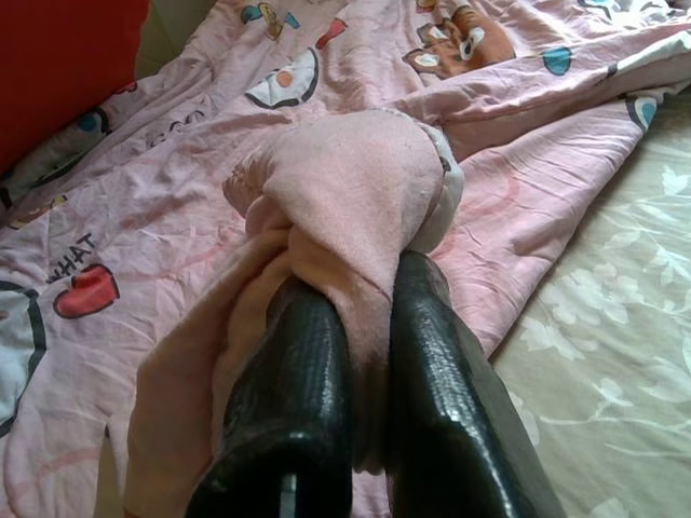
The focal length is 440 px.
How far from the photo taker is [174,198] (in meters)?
0.532

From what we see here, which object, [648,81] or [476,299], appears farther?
[648,81]

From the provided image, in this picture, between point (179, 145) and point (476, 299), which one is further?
point (179, 145)

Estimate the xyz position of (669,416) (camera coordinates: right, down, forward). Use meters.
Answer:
(0.251, 0.122, 0.324)

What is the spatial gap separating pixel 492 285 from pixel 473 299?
2.4cm

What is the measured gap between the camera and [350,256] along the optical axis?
2.72 inches

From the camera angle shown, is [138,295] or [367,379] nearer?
[367,379]

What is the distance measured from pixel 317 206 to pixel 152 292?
428 millimetres

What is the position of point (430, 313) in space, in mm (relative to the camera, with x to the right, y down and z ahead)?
(13, 9, 64)

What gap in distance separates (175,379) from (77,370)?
361 millimetres

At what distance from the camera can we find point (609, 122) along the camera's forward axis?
0.490 meters

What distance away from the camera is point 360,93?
0.620 meters

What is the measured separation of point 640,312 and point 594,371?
0.080 metres

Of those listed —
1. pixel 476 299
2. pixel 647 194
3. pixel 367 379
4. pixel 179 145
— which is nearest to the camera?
pixel 367 379

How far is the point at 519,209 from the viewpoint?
1.433 ft

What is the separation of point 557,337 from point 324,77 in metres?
0.517

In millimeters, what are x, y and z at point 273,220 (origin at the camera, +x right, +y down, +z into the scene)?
(-15, -8, 91)

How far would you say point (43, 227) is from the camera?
0.505 m

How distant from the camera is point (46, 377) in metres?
0.404

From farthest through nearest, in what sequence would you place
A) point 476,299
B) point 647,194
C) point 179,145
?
point 179,145, point 647,194, point 476,299

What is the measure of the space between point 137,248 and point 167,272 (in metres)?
0.055

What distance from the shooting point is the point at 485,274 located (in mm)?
397

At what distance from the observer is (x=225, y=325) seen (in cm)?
11.1
